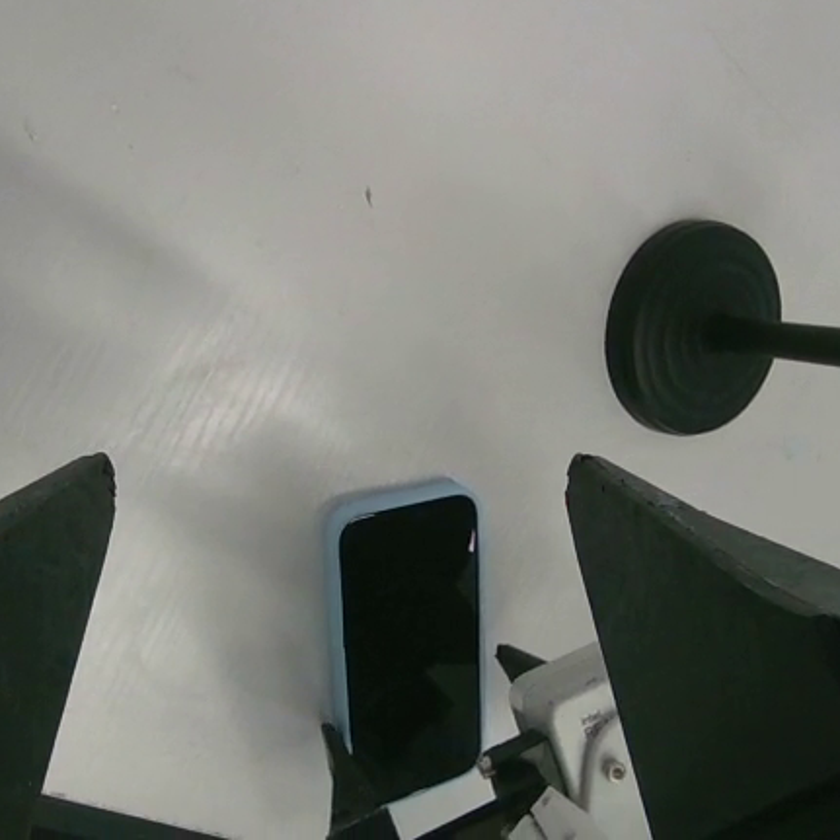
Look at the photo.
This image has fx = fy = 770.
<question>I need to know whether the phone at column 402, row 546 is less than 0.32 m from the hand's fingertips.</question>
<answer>yes</answer>
